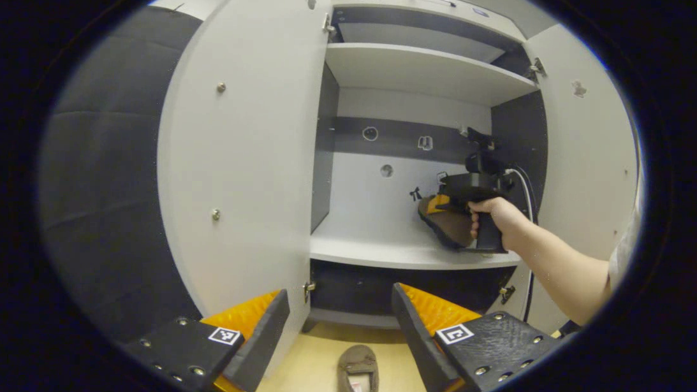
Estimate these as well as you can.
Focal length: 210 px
**Estimate the depth separation of point (484,208) relative to point (280,111).
1: 0.146 m
2: 0.085 m**
2: 0.085 m

**How far does the camera sit from point (259,246)?
1: 0.316 m
2: 0.188 m**
2: 0.188 m

**Find the depth of point (489,213).
1: 0.142 m
2: 0.275 m**
2: 0.275 m

**How far does point (263,134) lie from the point of view of this shot?
1: 0.047 m
2: 0.025 m
3: 0.169 m
4: 0.089 m**
3: 0.169 m

**Give me the depth of point (165,208).
1: 0.037 m
2: 0.157 m
3: 0.076 m
4: 0.018 m**
3: 0.076 m

**Is the gap between the camera and point (369,139) smaller than 0.8 m?
1: Yes
2: No**
1: Yes

